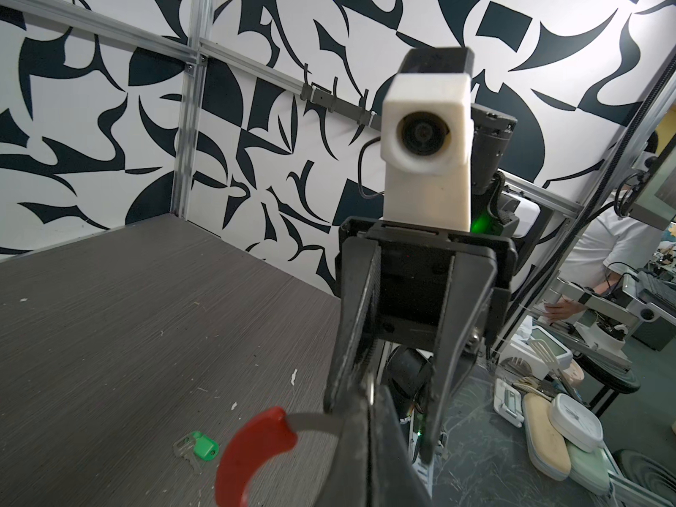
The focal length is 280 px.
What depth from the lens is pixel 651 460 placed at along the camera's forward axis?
2.672ft

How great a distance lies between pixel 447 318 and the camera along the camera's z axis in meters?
0.115

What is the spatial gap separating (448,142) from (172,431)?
1.642ft

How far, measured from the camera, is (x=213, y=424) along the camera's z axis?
45.2 centimetres

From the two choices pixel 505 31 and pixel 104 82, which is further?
pixel 104 82

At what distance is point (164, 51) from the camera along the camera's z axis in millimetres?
682

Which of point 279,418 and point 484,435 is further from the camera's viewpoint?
point 484,435

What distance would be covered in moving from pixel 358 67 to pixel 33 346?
0.759m

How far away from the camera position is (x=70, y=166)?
2.127 feet

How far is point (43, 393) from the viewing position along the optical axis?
42.8 cm

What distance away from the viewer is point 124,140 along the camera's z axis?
2.368ft

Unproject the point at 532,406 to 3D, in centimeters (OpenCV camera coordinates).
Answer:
(44.8, 32.8, 61.7)

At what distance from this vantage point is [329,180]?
2.548ft

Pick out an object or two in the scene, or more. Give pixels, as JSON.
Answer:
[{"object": "keyring", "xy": [255, 444]}]

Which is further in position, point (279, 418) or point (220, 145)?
point (220, 145)

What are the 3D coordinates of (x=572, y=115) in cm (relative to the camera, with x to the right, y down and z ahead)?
(51.0, -28.0, 55.3)

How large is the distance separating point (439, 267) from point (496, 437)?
0.610 meters

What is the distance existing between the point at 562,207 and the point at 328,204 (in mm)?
578
